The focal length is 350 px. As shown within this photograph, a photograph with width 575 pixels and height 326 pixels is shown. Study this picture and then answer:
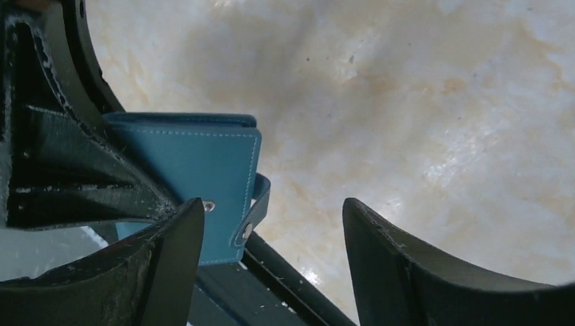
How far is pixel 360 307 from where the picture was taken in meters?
0.117

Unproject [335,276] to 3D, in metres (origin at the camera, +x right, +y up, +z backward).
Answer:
(0.044, -0.105, -0.322)

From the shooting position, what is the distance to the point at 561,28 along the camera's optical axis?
0.211 metres

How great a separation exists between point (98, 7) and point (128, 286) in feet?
1.051

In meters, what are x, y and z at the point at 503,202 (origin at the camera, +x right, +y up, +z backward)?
(0.158, -0.029, -0.255)

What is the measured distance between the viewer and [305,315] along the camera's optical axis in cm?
35.0

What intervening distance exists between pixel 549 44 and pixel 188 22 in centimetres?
26.1

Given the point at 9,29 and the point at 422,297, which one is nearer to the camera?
the point at 422,297

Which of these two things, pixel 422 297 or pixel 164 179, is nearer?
pixel 422 297

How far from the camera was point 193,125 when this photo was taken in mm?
170

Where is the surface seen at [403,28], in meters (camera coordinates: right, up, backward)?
(0.080, 0.093, -0.237)

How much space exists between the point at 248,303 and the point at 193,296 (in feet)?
0.211

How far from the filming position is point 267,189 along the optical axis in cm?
20.6

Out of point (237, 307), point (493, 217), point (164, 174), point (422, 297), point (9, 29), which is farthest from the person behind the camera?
point (237, 307)

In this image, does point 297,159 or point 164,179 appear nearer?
point 164,179

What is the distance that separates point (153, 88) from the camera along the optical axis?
0.317m

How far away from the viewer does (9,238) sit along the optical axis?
45.7 centimetres

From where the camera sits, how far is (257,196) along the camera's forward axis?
20.5 centimetres

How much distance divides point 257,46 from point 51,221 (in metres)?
0.187

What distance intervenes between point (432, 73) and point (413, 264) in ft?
0.644

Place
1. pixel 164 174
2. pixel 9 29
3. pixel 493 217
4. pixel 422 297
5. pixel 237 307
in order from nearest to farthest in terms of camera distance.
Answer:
pixel 422 297 → pixel 9 29 → pixel 164 174 → pixel 493 217 → pixel 237 307

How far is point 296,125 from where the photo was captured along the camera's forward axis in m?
0.285

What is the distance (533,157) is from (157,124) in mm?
244
